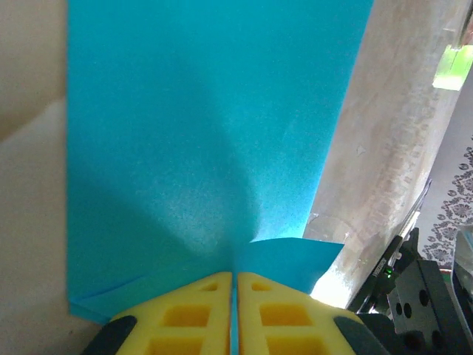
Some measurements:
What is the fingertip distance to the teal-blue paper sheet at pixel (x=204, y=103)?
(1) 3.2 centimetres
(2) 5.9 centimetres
2
